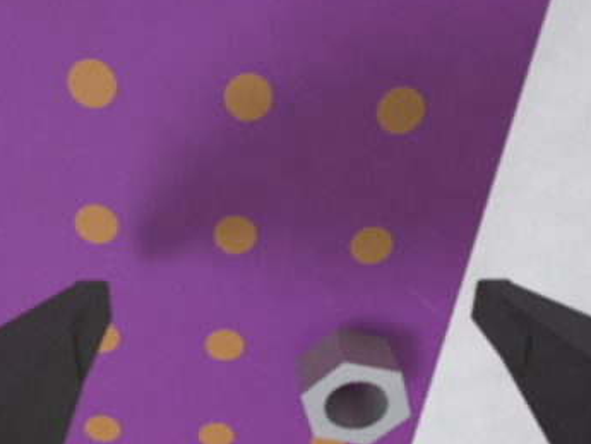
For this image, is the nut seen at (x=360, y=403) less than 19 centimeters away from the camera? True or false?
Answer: true
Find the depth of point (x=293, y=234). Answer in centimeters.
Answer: 12.6 centimeters
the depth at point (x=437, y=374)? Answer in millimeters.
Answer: 1290 millimeters
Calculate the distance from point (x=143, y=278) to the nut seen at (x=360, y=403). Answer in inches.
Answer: 2.7 inches
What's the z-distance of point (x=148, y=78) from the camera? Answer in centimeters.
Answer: 10.6 centimeters
